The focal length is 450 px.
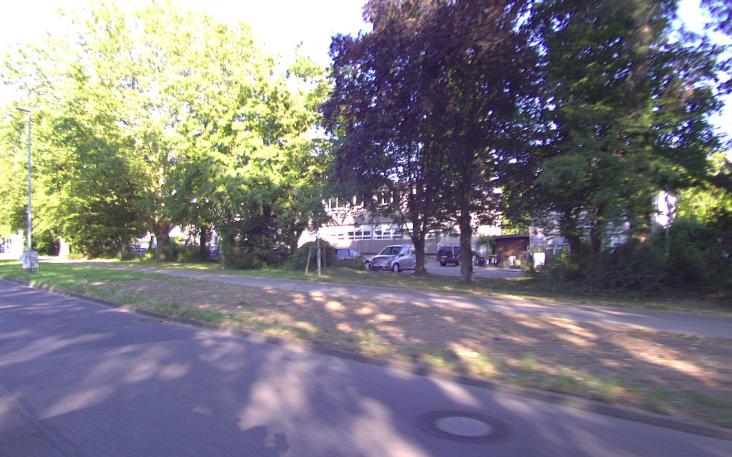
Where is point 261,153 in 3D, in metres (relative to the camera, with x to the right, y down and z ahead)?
(-6.32, -4.35, 26.86)

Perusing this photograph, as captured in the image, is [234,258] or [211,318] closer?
[211,318]

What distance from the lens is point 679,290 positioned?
1475cm

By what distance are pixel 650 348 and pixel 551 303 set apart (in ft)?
24.9

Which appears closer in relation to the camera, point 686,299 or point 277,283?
point 686,299

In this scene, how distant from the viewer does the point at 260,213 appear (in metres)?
29.0

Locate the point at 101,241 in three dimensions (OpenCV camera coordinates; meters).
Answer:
(-31.54, 1.50, 51.99)

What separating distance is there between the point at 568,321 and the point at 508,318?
134cm

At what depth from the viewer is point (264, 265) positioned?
26819 mm

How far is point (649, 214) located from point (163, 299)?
1482cm

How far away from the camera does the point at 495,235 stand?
20.2 meters

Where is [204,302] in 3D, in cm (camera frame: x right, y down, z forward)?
(-538, 238, 1458)

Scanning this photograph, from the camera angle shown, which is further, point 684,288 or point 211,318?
point 684,288

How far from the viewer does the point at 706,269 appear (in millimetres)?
12508

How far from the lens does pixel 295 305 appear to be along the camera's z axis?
45.5 feet

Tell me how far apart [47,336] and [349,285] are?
15022 mm

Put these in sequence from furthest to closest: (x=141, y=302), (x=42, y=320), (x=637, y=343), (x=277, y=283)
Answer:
(x=277, y=283)
(x=141, y=302)
(x=42, y=320)
(x=637, y=343)

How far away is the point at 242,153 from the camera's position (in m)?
27.0

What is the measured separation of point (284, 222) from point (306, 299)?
13.8 m

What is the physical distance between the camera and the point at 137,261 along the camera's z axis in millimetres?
49503

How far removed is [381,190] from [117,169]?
1715cm

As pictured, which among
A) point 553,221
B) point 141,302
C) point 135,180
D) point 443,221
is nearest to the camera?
point 141,302

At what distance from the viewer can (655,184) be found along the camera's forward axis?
39.9 ft
